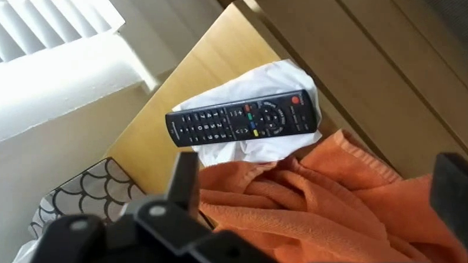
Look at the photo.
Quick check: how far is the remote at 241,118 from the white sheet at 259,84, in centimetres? Straight-line distance, the remote at 241,118 to the white sheet at 259,84: 4.7 centimetres.
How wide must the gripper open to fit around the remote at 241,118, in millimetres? A gripper closing on the remote at 241,118 needs an opening of about 51 millimetres.
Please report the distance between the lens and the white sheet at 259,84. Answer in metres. The white sheet at 259,84 appears at a camera distance of 0.497 metres.
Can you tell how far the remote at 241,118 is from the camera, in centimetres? From where the picture was taken, the remote at 241,118 is about 51.4 centimetres away.
